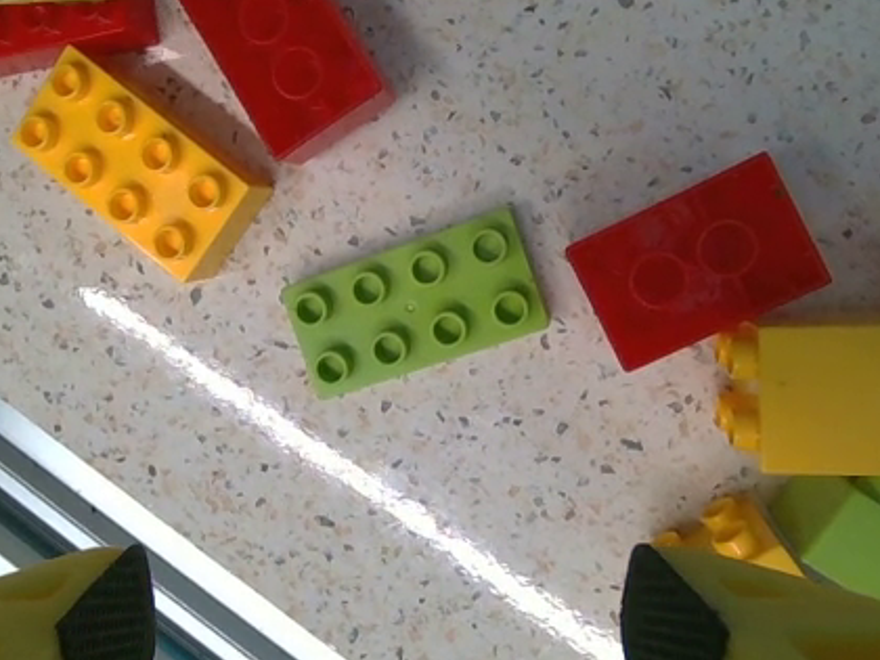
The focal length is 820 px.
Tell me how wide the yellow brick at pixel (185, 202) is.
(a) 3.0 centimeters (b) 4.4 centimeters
(a)
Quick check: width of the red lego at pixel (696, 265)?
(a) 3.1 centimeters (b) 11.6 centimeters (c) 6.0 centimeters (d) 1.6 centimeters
(a)
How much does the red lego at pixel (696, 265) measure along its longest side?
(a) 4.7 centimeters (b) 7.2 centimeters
(a)
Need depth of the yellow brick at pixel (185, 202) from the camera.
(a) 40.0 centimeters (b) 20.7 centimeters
(b)
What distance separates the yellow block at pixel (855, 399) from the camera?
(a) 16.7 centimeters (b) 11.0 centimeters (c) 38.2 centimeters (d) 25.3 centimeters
(a)
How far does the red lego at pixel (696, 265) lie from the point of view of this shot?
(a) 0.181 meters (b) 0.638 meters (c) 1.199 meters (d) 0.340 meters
(a)
